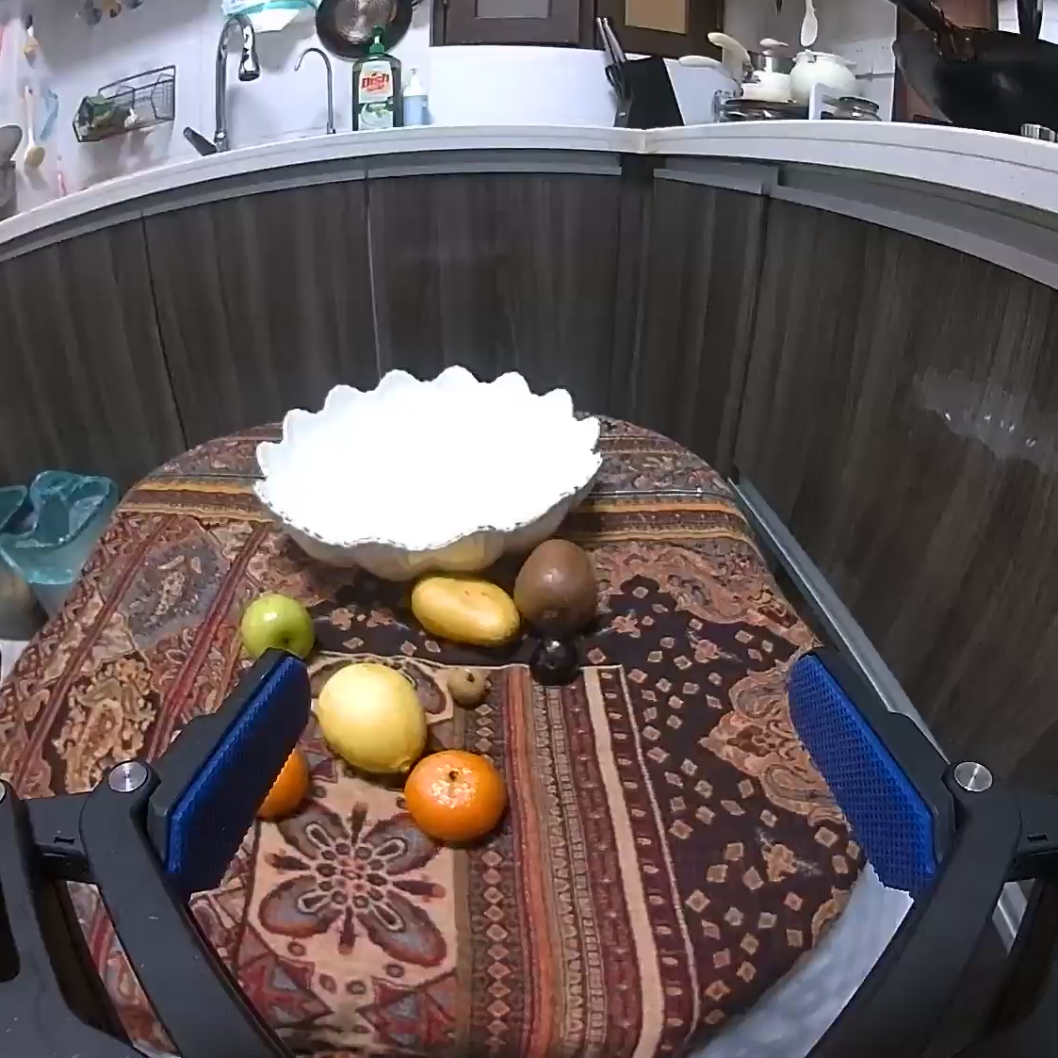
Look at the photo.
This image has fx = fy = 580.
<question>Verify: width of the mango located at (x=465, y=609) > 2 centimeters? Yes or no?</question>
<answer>Yes.</answer>
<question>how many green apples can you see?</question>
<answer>just one</answer>
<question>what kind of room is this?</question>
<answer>a kitchen</answer>
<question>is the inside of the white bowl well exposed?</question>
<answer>no, it's so overexposed that it looks like plain bright white.</answer>
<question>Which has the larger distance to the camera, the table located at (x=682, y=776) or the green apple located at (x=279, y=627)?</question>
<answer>The green apple.</answer>
